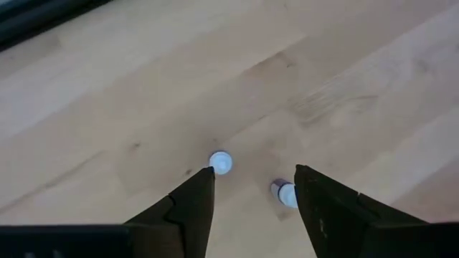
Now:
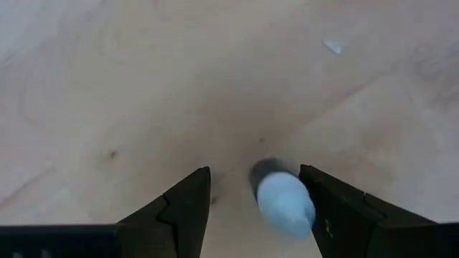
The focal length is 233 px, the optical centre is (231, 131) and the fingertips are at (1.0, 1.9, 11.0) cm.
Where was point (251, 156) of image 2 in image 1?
[210, 149]
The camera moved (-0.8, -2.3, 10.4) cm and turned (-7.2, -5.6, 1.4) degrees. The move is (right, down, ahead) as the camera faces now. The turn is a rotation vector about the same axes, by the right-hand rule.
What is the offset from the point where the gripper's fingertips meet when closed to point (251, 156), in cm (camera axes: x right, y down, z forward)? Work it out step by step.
Match in image 1: (210, 149)
Lens distortion: small
With the camera's turn undone = (210, 149) rotated by (7.2, 5.6, -1.4) degrees = (233, 120)
Shift in y = 120 − 156 = -36 px
Pixels from centre = 120 − 131 = -11 px
Depth = (focal length × move down − pixels from centre × move ahead) / shift = (233 × (-2.3) − (-11) × 10.4) / (-36) = (-535.9 − (-114.4)) / (-36) = -421.5 / (-36) = 11.7 cm
Right of the camera = (x − centre x) × depth / focal length = (251 − 231) × 11.7 / 233 = 1.0 cm
Down from the camera = (y − centre y) × depth / focal length = (156 − 131) × 11.7 / 233 = 1.3 cm
From the fingertips = (right, down, depth) − fingertips = (1.0, 1.3, 11.7) − (1.0, 1.9, 11.0) = (0.0, -0.6, 0.7) cm
Between the fingers? maybe
